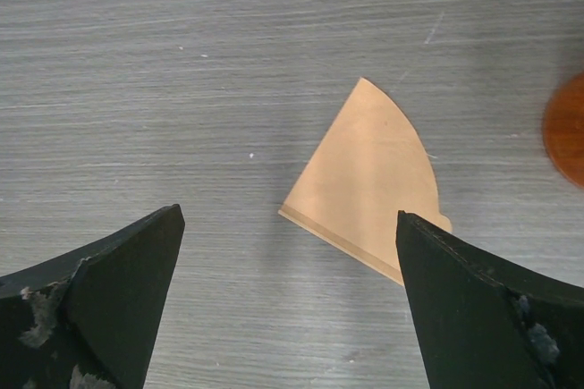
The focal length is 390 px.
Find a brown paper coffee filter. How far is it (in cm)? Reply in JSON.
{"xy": [367, 178], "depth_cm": 28.2}
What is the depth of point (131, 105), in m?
0.315
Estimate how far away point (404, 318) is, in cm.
27.0
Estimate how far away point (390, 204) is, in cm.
27.8
